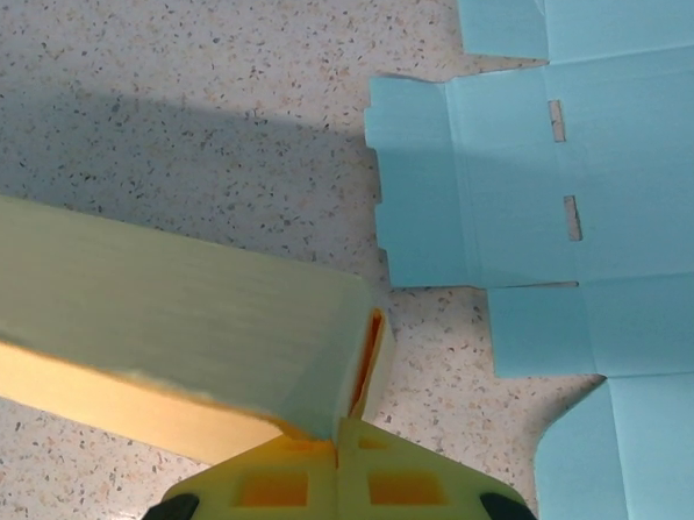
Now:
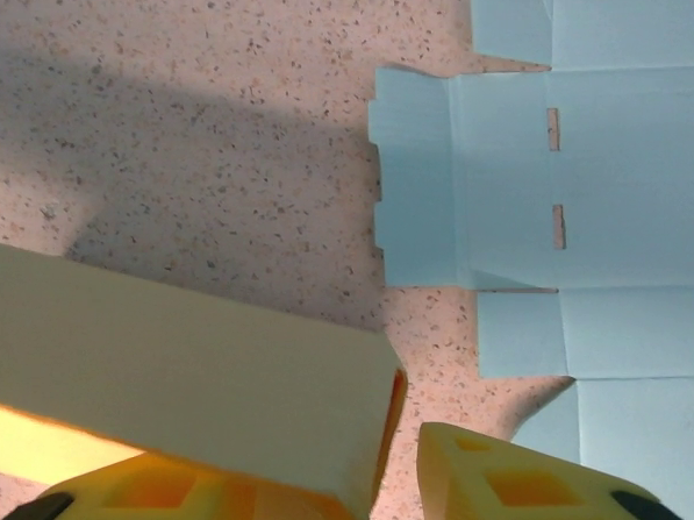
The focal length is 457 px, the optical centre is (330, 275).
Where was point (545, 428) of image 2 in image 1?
[575, 431]
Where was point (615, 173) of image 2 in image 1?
[629, 159]
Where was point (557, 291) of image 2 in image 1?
[577, 284]
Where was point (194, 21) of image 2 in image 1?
[201, 56]
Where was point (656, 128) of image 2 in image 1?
[669, 109]
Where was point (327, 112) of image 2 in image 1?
[327, 125]
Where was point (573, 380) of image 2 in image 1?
[604, 379]
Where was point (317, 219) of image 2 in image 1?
[323, 228]
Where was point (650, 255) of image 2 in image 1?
[678, 240]
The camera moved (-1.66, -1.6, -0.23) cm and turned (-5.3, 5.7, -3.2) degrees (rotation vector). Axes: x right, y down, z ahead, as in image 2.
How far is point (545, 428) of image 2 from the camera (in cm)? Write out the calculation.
Match in image 1: (575, 431)
Lens distortion: small
With the camera's turn undone = (575, 431) rotated by (5.3, -5.7, 3.2) degrees = (507, 390)
Shift in x = 507 - 545 = -38 px
Pixels from centre = 507 - 330 = 177 px
Depth = (focal length * move right - pixels from centre * move ahead) / shift = (457 * (-1.66) - 177 * (-0.23)) / (-38) = (-758.62 - (-40.71)) / (-38) = -717.91 / (-38) = 18.9 cm
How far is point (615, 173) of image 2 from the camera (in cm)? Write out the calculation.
Match in image 1: (629, 159)
Lens distortion: small
With the camera's turn undone = (629, 159) rotated by (5.3, -5.7, 3.2) degrees = (581, 136)
Shift in y = 136 - 173 = -37 px
Pixels from centre = 136 - 275 = -139 px
Depth = (focal length * move down - pixels from centre * move ahead) / shift = (457 * (-1.6) - (-139) * (-0.23)) / (-37) = (-731.2 - 31.97) / (-37) = -763.17 / (-37) = 20.6 cm
